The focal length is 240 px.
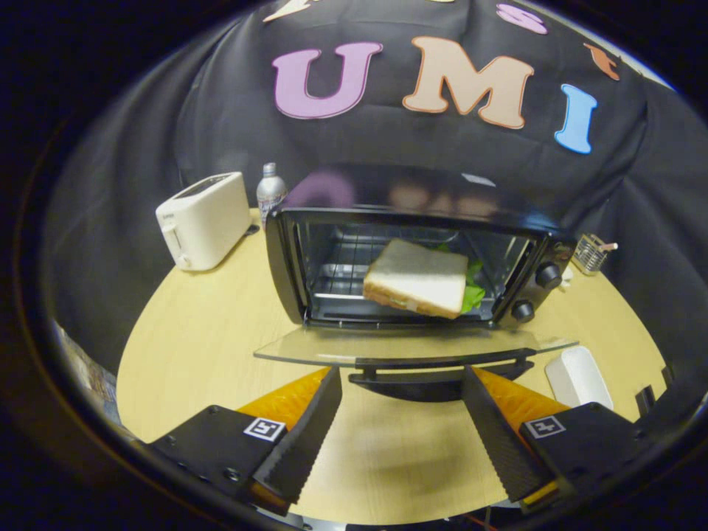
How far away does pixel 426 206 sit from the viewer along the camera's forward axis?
8.65 inches

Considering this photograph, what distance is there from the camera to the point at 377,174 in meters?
0.320

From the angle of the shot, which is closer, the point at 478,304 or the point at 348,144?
the point at 478,304

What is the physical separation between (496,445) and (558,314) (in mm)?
415

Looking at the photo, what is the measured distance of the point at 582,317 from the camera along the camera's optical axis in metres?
0.304

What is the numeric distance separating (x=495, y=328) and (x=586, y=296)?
0.316m

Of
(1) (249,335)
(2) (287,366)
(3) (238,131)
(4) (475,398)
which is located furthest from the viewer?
(3) (238,131)

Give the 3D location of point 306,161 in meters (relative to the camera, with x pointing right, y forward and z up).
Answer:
(-0.151, 0.628, 0.339)

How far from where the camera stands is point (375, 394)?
242 millimetres

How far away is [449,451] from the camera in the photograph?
6.45 inches

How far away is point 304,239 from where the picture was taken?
0.263 m

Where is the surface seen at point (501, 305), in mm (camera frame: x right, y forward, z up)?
(184, 260, -58)

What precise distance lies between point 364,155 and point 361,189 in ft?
1.385

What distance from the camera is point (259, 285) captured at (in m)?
0.409

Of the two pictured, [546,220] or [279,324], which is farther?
[279,324]

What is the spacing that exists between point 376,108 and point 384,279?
0.544 meters

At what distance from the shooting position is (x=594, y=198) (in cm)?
51.4

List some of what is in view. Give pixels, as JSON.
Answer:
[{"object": "glass oven door", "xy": [408, 346]}, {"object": "pale wooden round table", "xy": [195, 354]}]
